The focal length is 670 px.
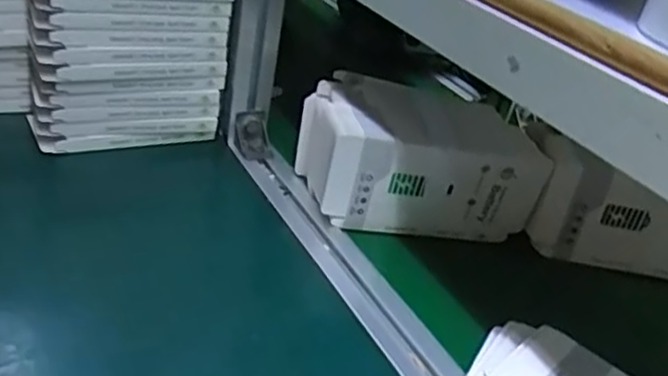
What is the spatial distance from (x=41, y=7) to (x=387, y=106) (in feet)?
0.96

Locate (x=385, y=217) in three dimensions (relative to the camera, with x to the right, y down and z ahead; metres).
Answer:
(0.042, 0.024, 0.543)

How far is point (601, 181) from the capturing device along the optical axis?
20.88 inches

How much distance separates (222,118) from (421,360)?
0.974ft

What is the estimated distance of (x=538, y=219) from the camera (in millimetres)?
556

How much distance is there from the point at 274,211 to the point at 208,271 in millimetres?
77

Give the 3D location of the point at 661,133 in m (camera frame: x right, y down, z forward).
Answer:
(0.144, -0.024, 0.293)

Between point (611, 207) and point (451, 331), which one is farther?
point (451, 331)

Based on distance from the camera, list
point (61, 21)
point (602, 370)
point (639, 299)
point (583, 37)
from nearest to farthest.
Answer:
point (583, 37), point (602, 370), point (61, 21), point (639, 299)

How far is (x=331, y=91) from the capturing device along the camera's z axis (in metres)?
0.58

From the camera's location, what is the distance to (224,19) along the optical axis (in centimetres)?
58.8

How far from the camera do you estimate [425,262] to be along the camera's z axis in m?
0.58

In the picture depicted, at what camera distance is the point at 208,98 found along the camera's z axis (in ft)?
1.97

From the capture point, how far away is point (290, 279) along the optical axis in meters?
0.51

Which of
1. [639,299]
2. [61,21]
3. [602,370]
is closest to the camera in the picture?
[602,370]

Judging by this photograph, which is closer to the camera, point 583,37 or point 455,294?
point 583,37

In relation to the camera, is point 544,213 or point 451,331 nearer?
point 544,213

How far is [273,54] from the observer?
2.095 feet

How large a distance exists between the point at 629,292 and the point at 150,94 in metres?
0.44

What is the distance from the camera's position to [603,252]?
1.844 feet

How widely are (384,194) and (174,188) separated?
19.4 cm

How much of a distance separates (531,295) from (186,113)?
348mm

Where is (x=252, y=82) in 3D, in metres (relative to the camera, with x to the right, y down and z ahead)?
(-0.076, -0.098, 0.622)
